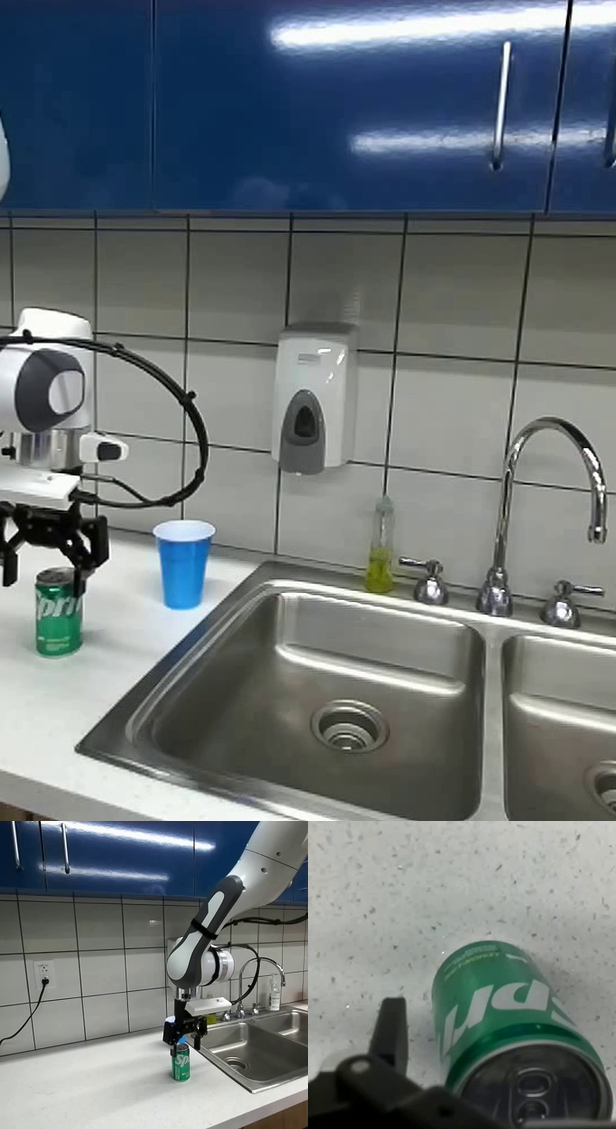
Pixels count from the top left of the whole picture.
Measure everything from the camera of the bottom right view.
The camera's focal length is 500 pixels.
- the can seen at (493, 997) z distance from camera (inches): 7.2
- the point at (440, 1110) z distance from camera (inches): 3.7
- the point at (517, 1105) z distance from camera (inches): 6.5
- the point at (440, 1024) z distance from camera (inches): 7.9
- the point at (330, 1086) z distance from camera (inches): 4.5
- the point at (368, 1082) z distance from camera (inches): 4.3
